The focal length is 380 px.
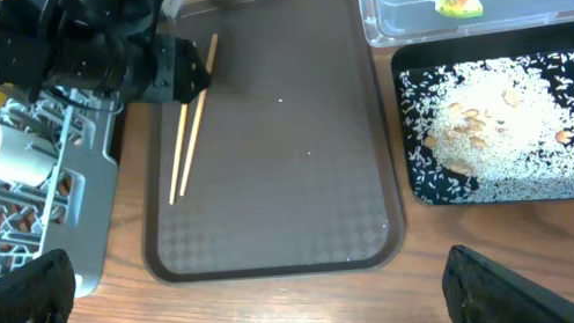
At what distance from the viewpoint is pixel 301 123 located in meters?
0.473

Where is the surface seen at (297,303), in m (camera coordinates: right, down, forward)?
(0.010, 0.151, 0.409)

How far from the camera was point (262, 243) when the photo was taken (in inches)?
17.12

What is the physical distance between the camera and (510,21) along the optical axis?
1.480 feet

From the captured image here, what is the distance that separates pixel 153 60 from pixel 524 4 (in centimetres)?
42.4

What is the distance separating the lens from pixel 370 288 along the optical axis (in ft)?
1.320

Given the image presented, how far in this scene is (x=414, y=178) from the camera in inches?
16.80

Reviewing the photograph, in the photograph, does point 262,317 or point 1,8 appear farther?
point 262,317

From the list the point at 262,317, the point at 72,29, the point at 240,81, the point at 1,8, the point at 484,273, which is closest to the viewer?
the point at 484,273

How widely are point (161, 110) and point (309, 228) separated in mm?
264

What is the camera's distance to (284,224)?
1.436ft

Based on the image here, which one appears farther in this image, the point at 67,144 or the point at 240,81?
the point at 240,81

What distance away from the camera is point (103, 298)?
17.66 inches

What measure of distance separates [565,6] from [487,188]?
9.20 inches

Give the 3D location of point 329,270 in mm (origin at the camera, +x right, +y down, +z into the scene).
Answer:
(44, 115, 412)

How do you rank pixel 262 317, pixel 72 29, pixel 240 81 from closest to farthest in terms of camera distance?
pixel 72 29
pixel 262 317
pixel 240 81

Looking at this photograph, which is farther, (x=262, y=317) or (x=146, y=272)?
(x=146, y=272)

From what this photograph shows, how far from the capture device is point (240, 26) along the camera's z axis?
53.7 cm

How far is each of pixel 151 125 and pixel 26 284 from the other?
46.0cm

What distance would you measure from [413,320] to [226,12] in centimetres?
46.7

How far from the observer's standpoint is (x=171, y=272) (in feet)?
1.454

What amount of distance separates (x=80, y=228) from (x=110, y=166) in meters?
0.093

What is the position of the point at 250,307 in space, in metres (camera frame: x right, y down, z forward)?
(-0.041, 0.159, 0.417)
